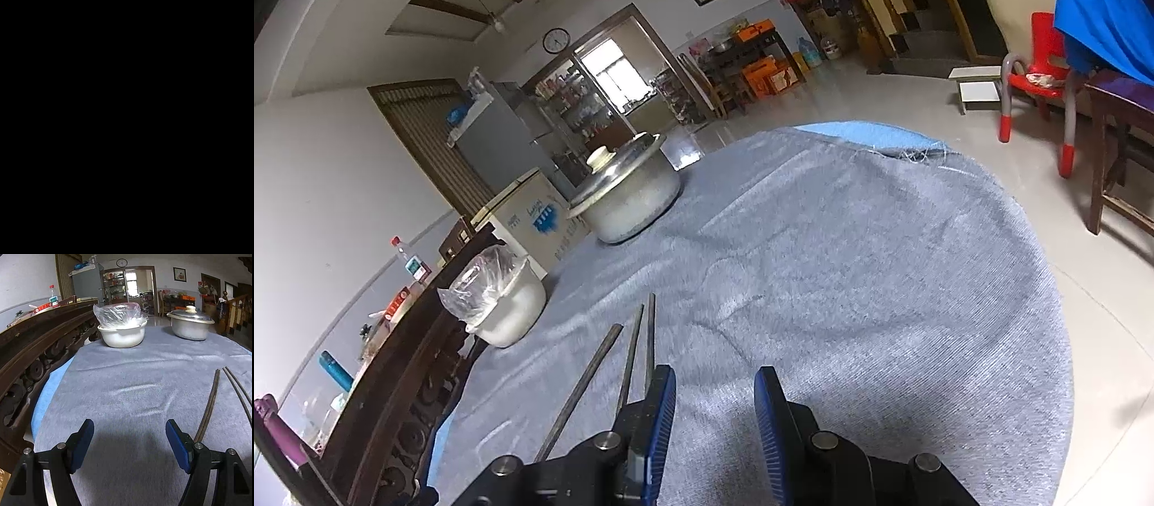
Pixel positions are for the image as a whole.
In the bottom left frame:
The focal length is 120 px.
Judging by eye, the point at (220, 414) is 18 centimeters from the camera.
For the lidded aluminium pot seen at (190, 327) versus the grey woven cloth seen at (129, 375), closer to the camera is the grey woven cloth.
From the camera's viewpoint, the farther of the point at (103, 480) and the point at (183, 311) is the point at (183, 311).
From where the picture was taken, the white plastic bowl seen at (123, 336) is about 39 centimeters away.
The z-distance from the camera to the point at (161, 312) is 382 centimeters.
A straight line from the lidded aluminium pot seen at (190, 327) to the grey woven cloth seen at (129, 375) would be 34 centimeters long.
The point at (103, 480) and the point at (112, 411) sit about 12 centimeters from each other.
